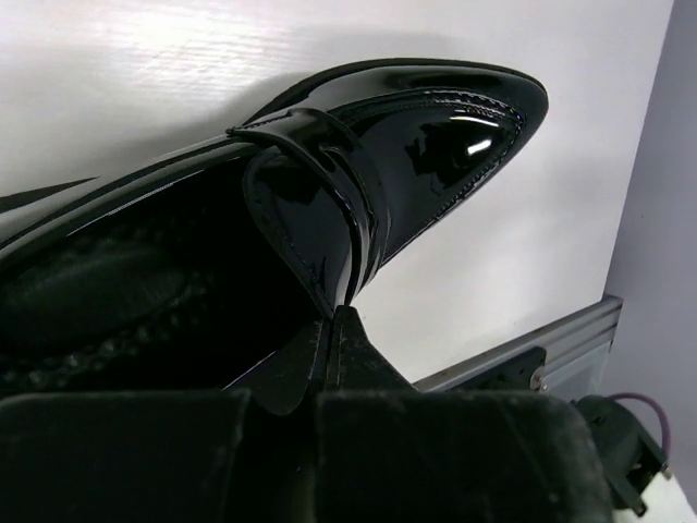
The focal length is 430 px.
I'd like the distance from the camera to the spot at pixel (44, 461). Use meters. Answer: 0.03 meters.
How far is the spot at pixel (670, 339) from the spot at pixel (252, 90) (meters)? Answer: 0.62 meters.
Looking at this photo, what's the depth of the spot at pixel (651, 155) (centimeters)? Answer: 54 centimeters.
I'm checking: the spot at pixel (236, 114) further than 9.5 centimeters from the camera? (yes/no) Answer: Yes.
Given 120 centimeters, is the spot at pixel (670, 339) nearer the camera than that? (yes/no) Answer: Yes.
